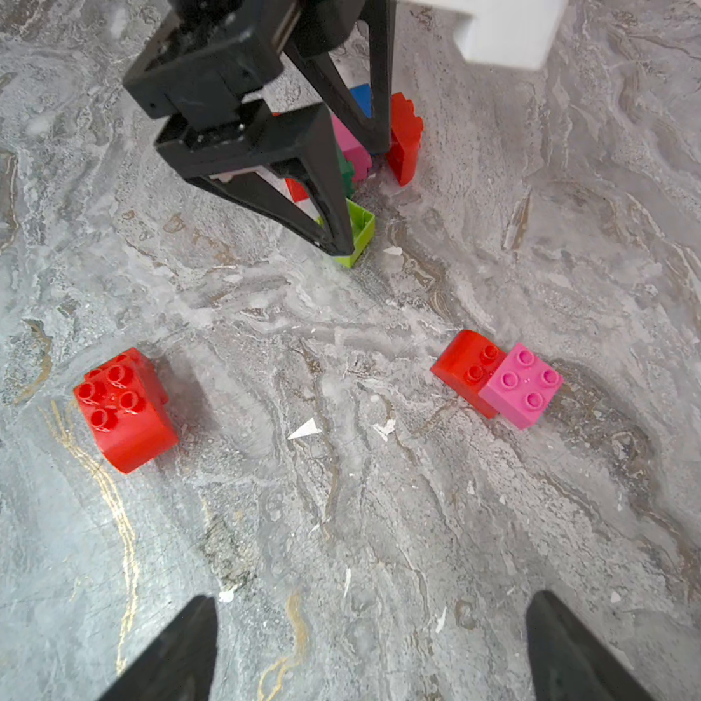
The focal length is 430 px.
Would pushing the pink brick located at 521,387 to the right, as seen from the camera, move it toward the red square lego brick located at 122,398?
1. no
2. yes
1. no
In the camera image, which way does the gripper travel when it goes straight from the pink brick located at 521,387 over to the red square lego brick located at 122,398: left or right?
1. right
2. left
2. left
